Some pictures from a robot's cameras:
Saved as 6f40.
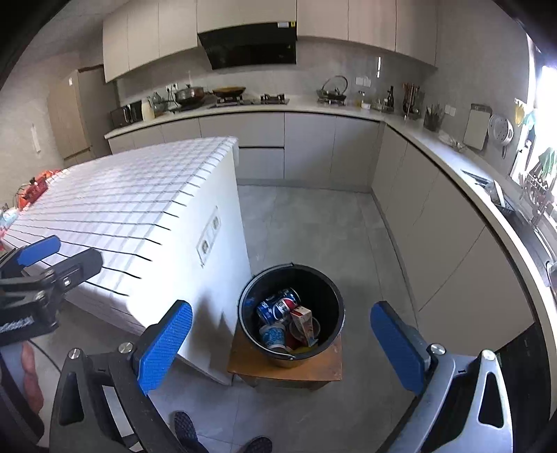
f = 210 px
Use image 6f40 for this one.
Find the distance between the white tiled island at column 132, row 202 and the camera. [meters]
Estimated at 0.412 m.
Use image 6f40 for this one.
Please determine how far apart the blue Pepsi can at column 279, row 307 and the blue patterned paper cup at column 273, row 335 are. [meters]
~0.079 m
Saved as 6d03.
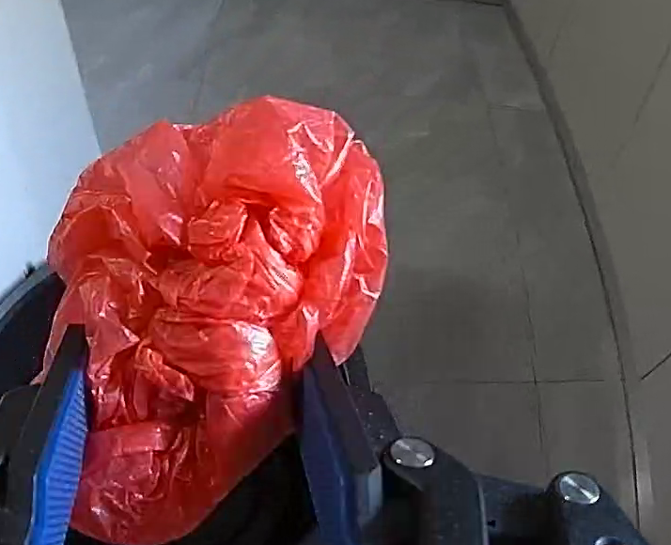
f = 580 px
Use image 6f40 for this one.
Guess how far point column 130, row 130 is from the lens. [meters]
Point column 130, row 130 sits about 1.577 m away.
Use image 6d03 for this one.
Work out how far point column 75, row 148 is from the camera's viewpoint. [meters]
0.740 m from the camera.
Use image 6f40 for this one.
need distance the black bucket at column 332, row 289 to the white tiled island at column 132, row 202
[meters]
My estimate is 0.516 m.
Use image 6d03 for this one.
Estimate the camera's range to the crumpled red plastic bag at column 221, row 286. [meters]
I'd say 0.097 m.
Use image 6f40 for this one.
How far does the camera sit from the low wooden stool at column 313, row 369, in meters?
The camera is 0.561 m from the low wooden stool at column 313, row 369.
